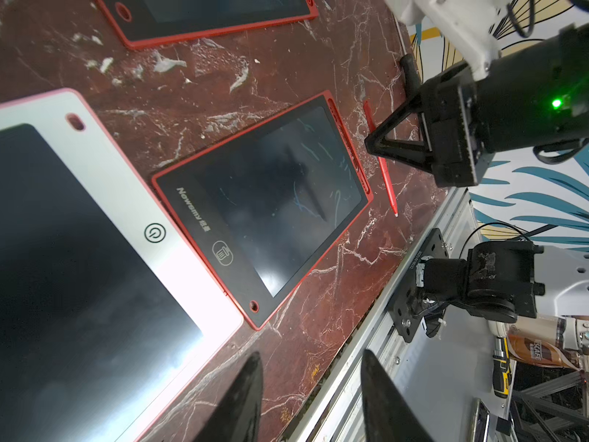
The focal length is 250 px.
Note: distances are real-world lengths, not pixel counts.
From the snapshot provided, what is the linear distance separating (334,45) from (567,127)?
0.269 meters

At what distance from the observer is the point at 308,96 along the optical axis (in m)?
0.282

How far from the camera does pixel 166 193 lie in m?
0.185

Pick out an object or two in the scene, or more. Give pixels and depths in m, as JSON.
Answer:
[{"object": "white-framed tablet", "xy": [118, 183], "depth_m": 0.169}, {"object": "marbled tabletop", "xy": [302, 57], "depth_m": 0.280}]

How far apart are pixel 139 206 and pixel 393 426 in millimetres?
182

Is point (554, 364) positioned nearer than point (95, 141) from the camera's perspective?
No

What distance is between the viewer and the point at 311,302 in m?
0.263

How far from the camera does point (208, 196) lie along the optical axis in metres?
0.203

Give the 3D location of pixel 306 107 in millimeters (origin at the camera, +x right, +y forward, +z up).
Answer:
(14, 274, 118)

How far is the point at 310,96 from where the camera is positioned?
0.932ft

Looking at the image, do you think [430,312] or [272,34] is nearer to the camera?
[272,34]

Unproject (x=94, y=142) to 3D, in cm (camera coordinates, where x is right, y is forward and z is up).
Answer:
(-12.5, 16.3, 4.6)

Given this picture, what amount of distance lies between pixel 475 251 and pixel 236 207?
32.3 cm

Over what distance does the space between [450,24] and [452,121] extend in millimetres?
57

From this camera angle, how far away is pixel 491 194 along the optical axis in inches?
21.51

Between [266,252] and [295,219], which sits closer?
[266,252]

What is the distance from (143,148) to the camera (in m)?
0.182

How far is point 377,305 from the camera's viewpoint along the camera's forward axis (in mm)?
329
